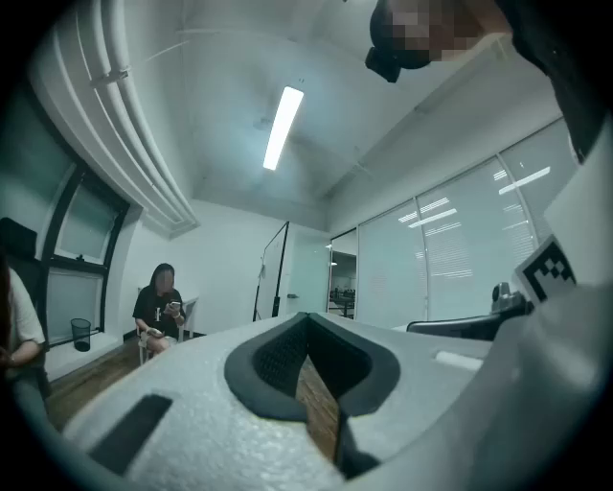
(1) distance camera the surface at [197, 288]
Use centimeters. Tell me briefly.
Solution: Measured from the camera, the surface at [197, 288] is 213.2 centimeters away.
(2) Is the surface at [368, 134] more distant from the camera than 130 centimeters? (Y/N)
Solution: Y
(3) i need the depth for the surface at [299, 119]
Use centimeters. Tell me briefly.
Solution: The surface at [299, 119] is at a depth of 172.5 centimeters.
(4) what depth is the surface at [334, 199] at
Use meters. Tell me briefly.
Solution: Seen from the camera, the surface at [334, 199] lies at a depth of 3.533 meters.
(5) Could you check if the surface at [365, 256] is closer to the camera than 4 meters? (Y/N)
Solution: Y
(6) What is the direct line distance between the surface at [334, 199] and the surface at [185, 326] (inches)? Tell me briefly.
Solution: Measured point to point, the surface at [334, 199] and the surface at [185, 326] are 163.8 inches apart.
